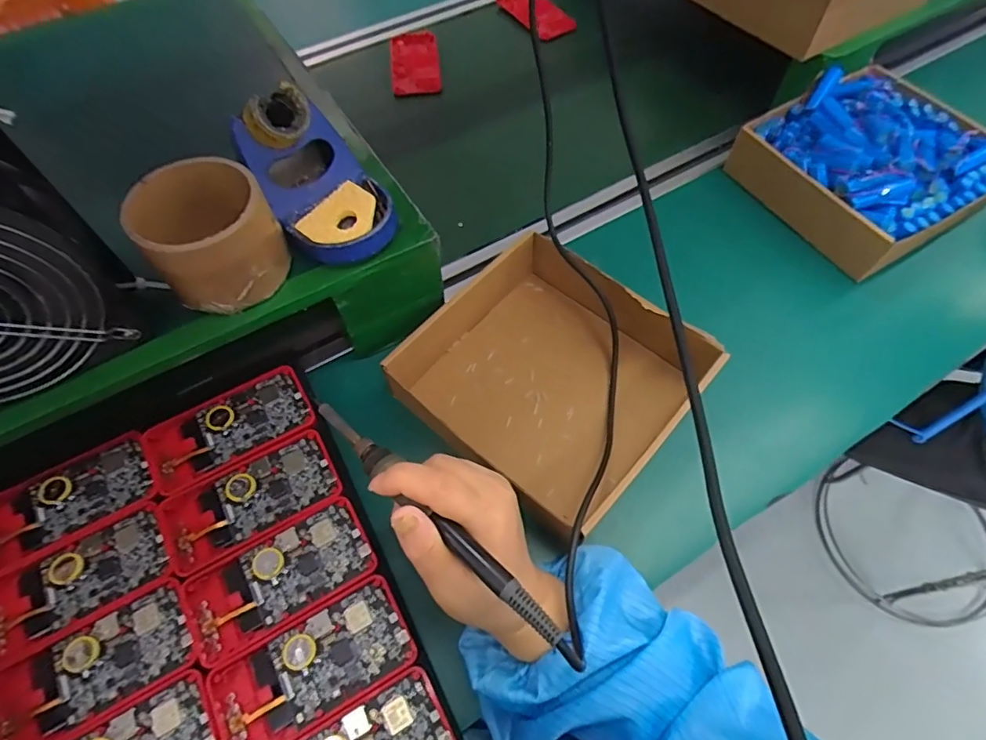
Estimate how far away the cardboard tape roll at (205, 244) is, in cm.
35.2
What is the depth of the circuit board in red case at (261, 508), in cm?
39.5
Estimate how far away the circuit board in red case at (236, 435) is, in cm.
42.2
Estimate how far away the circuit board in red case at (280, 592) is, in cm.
36.8
